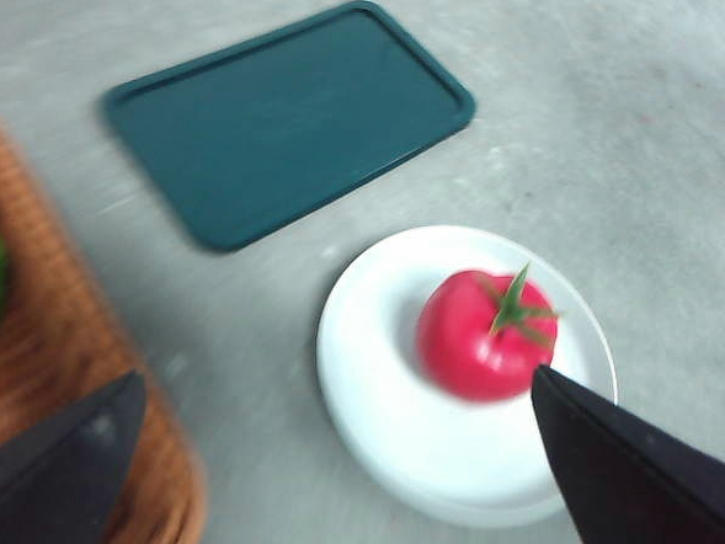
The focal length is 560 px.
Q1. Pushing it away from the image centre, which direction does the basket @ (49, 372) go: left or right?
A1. left

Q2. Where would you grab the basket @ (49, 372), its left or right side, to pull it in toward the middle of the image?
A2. right

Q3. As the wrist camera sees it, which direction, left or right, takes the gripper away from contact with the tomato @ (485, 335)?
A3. left

